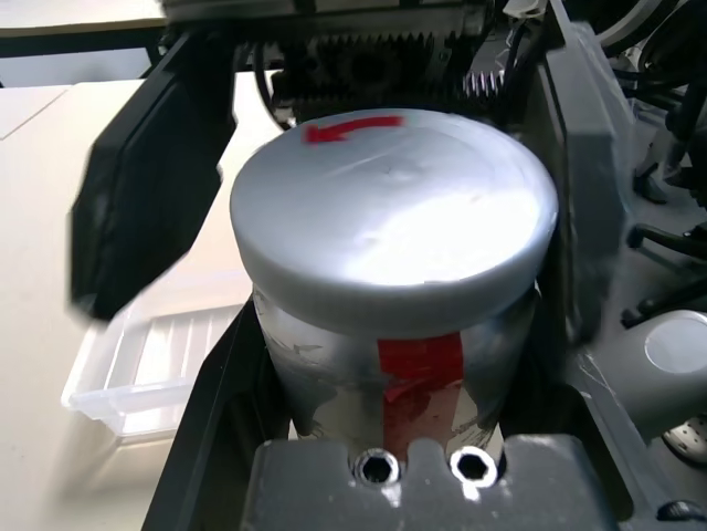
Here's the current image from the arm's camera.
The physical width of the grey cap seen at 411,229 comes out to 57 millimetres.
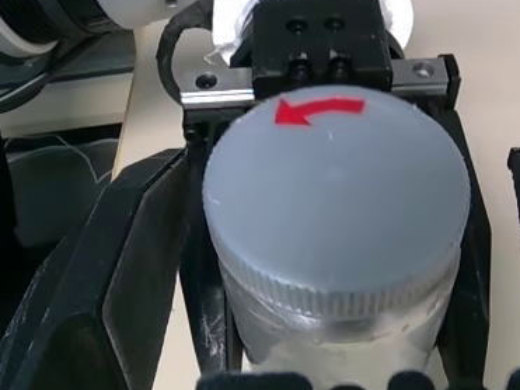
The physical width of the grey round cap seen at 337,188 comes out to 50 millimetres.
